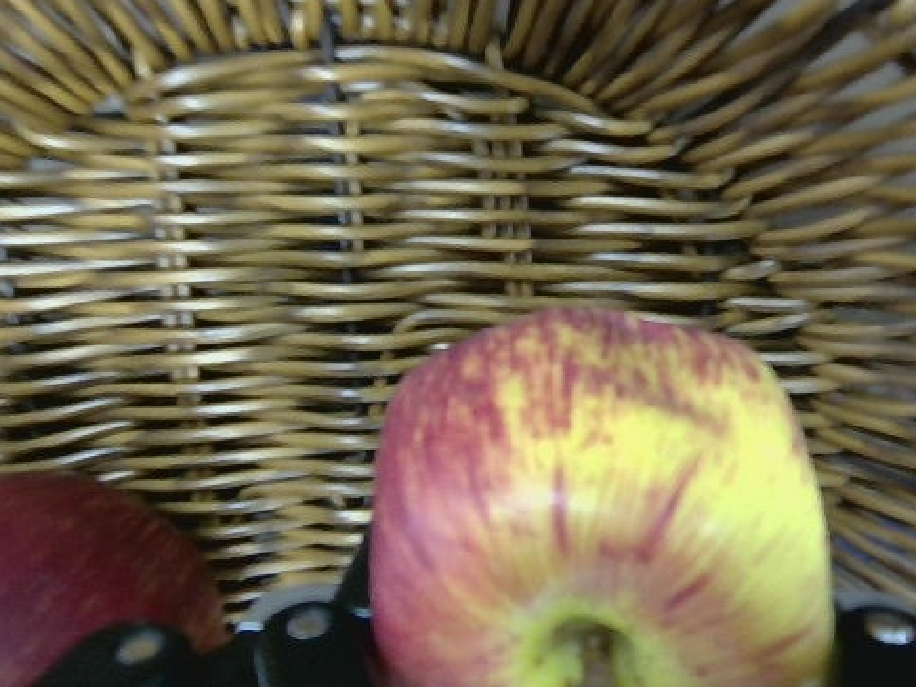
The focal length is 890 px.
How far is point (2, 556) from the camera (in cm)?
13.0
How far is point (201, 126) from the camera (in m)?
0.15
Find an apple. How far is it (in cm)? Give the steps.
Pixel: (600, 533)
Edges: (374, 509), (823, 509)
Apparent size = 823 − 374 = 449 px
Physical size ≈ 5.6 cm
Depth = focal length × physical size ÷ apparent size = 890 × 5.6 ÷ 449 = 11.1 cm
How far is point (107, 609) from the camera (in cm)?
13.3
